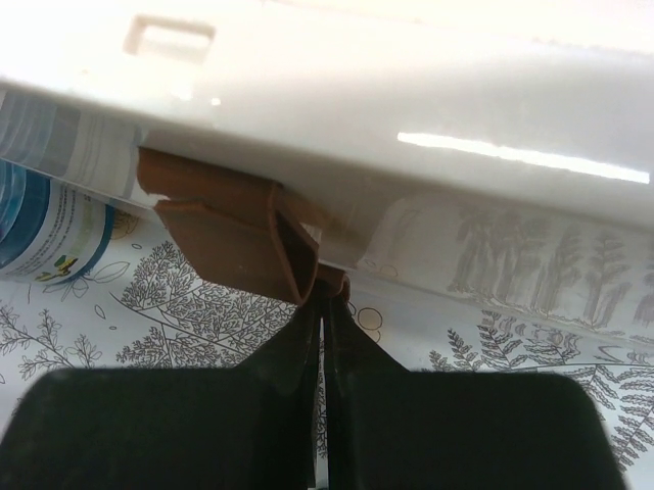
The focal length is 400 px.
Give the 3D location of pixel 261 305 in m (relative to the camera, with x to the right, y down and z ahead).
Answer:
(-0.031, 0.026, 0.188)

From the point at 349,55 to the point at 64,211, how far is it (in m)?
0.179

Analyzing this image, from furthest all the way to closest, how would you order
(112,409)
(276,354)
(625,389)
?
1. (625,389)
2. (276,354)
3. (112,409)

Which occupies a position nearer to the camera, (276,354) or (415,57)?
(415,57)

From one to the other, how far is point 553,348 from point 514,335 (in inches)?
0.63

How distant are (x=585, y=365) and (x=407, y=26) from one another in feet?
0.556

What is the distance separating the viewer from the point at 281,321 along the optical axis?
18.5 cm

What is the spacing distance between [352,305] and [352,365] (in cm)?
10.1

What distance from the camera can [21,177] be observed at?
15.7 centimetres

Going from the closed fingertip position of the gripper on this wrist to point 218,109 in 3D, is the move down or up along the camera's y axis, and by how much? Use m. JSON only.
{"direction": "up", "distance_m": 0.035}

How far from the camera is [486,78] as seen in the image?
0.040m

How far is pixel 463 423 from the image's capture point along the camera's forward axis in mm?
31

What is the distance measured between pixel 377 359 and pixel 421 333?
0.313 ft

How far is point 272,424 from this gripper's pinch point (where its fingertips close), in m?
0.105

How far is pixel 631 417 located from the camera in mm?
156

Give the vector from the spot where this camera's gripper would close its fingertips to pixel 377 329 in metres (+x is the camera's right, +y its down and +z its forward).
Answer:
(0.024, 0.016, 0.028)

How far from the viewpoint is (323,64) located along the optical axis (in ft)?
0.139

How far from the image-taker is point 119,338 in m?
0.196

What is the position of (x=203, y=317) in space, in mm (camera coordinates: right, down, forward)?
(-59, 33, 191)

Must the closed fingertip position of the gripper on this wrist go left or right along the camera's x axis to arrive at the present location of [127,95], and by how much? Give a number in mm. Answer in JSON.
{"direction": "left", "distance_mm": 22}

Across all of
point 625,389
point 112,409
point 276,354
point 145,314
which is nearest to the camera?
point 112,409

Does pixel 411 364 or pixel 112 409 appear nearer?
pixel 112 409

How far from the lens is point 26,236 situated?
0.162 meters

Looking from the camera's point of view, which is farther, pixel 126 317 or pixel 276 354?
pixel 126 317

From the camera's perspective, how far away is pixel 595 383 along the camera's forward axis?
160 mm

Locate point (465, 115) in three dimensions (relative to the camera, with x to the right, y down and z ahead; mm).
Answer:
(14, -13, 40)

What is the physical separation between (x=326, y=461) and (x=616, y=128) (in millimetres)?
59
